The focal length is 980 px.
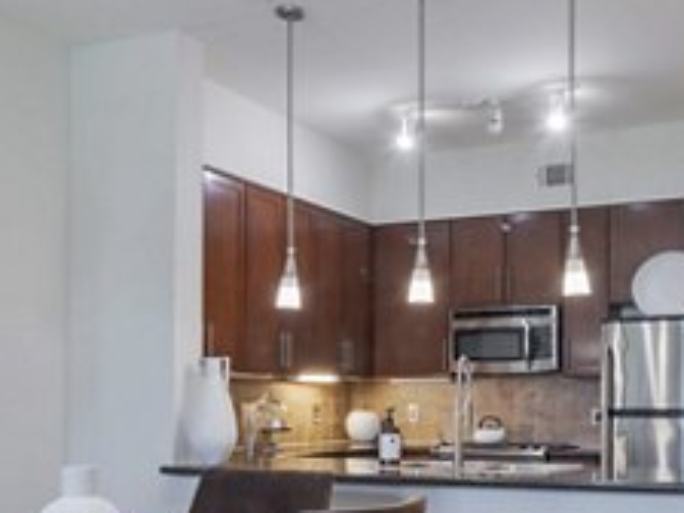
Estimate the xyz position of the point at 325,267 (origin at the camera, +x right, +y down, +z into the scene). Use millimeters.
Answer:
(-90, 79, 6034)

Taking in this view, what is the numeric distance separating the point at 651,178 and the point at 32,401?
12.0 feet

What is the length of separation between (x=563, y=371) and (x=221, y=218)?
2249 millimetres

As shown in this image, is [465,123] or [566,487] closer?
[566,487]

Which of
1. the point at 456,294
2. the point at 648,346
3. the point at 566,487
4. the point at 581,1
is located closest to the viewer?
the point at 566,487

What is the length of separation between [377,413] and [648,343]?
6.66 ft

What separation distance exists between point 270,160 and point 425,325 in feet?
4.73

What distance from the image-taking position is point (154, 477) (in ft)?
14.2

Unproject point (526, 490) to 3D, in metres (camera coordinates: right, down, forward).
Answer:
(0.67, 0.84, 3.43)

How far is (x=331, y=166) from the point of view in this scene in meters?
6.30

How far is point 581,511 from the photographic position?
11.1ft

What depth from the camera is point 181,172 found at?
180 inches

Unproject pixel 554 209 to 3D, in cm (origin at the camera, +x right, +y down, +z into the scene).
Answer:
(132, -28, 607)

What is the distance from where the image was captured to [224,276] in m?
4.99

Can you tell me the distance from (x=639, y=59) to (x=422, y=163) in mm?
1547

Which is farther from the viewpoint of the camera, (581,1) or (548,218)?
(548,218)

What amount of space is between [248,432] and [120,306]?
4.25 ft

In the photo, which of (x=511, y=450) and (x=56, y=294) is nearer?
(x=56, y=294)

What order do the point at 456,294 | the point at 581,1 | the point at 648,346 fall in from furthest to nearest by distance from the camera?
the point at 456,294 → the point at 648,346 → the point at 581,1

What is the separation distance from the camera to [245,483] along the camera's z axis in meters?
3.16

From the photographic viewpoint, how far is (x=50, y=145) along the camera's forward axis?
4.74 meters

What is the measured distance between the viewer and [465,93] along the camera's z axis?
5347 millimetres

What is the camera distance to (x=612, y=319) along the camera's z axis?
567 cm
